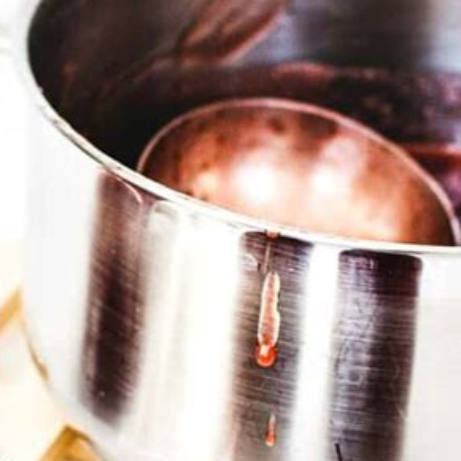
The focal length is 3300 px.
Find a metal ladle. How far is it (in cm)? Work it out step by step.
Location: (301, 172)
Endpoints: (154, 137), (453, 213)
Size in pixels = sqrt((453 - 154)^2 + (213 - 137)^2) = 309 px
Actual size ≈ 10.1 cm
Distance = focal length * actual size / size in pixels = 3300 * 10.1 / 309 = 107.9 cm
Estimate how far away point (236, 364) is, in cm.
93.5
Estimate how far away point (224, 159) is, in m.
1.080
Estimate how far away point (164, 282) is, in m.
0.936
